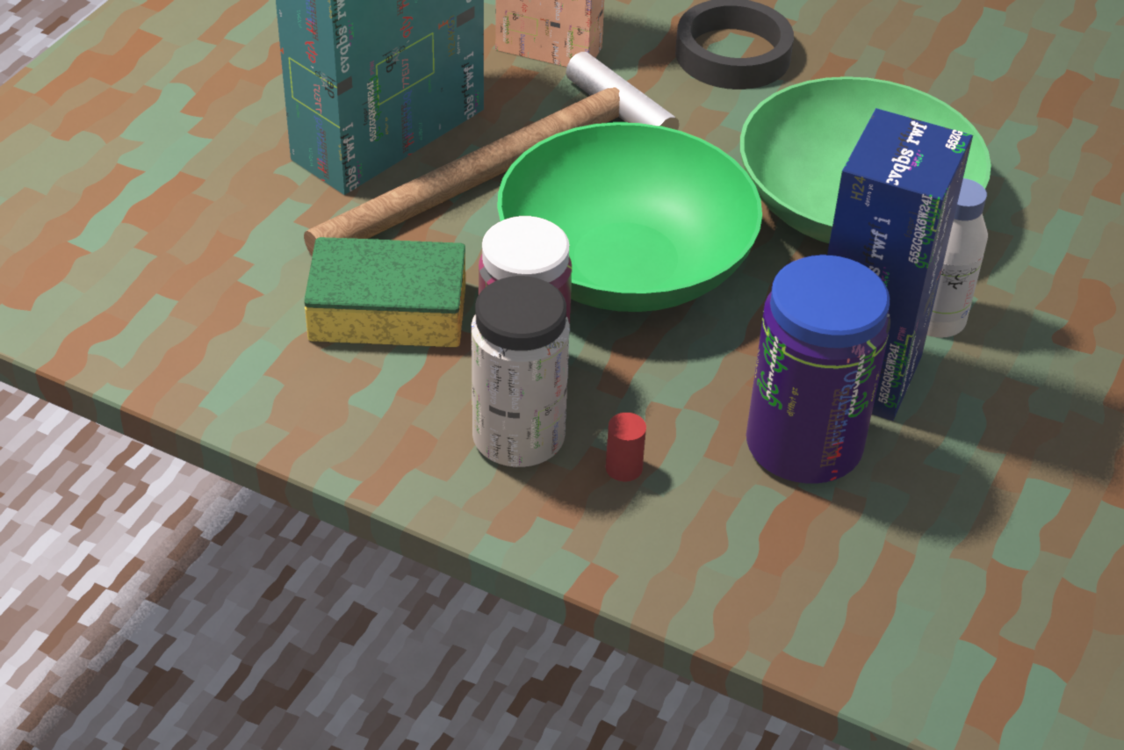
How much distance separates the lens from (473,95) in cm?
149.1

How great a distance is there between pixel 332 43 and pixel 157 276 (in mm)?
213

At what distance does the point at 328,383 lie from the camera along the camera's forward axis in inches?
50.71

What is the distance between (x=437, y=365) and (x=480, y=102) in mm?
293

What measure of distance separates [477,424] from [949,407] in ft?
1.09

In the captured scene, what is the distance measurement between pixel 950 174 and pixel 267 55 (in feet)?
2.13

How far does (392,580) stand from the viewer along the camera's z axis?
2.01 metres

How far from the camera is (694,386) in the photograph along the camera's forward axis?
129.6 centimetres

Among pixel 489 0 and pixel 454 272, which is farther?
pixel 489 0

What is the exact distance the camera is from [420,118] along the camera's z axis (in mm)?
1453

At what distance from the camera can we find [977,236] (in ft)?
4.20

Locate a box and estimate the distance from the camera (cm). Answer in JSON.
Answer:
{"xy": [900, 229], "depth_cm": 116.6}

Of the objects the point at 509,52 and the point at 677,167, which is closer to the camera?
the point at 677,167

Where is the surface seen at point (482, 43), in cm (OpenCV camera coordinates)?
(-6.3, -26.1, 146.4)

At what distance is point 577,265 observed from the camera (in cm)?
137.6

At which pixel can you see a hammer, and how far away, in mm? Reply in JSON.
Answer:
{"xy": [500, 153], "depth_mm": 1436}

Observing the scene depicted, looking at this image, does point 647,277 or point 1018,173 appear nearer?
point 647,277

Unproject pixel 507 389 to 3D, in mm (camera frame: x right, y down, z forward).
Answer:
(-34, 9, 1179)

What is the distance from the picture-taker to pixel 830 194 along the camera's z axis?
1.44 m
